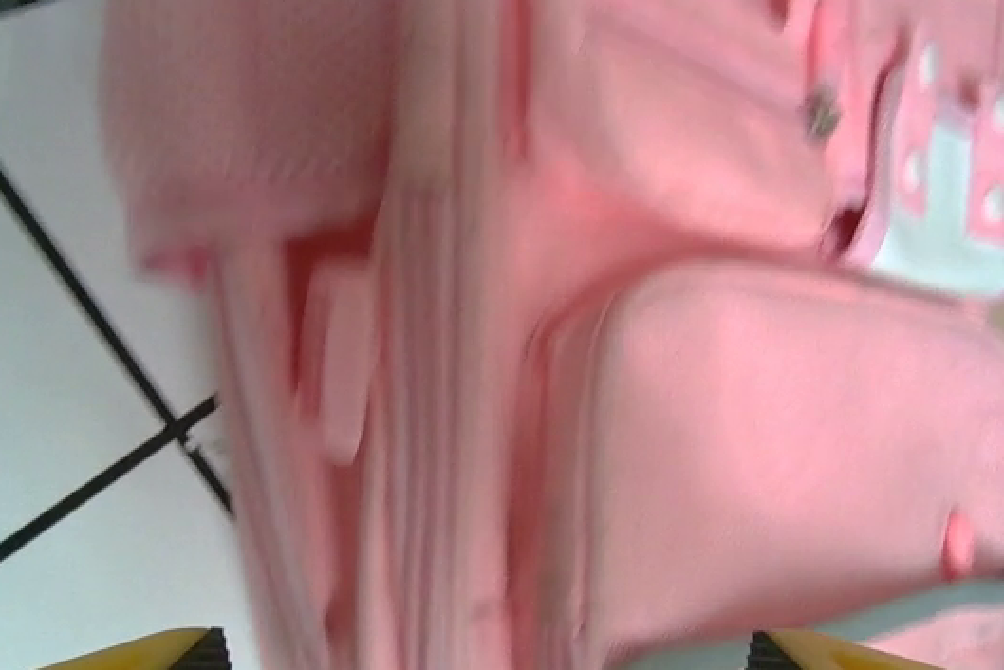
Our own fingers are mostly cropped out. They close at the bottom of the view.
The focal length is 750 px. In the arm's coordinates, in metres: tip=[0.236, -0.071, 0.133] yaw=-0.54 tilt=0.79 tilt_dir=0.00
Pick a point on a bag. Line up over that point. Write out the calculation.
Bag: pixel (600, 245)
Spot straight below the gripper: (160, 496)
Offset right in the picture: about 0.068 m
Offset up in the picture: about 0.059 m
Picture right, in the arm's axes = (cos(yaw), sin(yaw)) = (cos(-0.54), sin(-0.54)) = (0.858, -0.514)
Picture up, in the arm's axes = (-sin(yaw), cos(yaw)) = (0.514, 0.858)
Move = offset right * picture right + offset up * picture up = 0.068 * (0.858, -0.514) + 0.059 * (0.514, 0.858) = (0.089, 0.016) m
Target = tip + move = (0.236, -0.071) + (0.089, 0.016) = (0.325, -0.055) m
Length of the move = sqrt(0.089^2 + 0.016^2) = 0.090 m
Lined up already (within 0.02 m)? 0.090 >= 0.02, so no
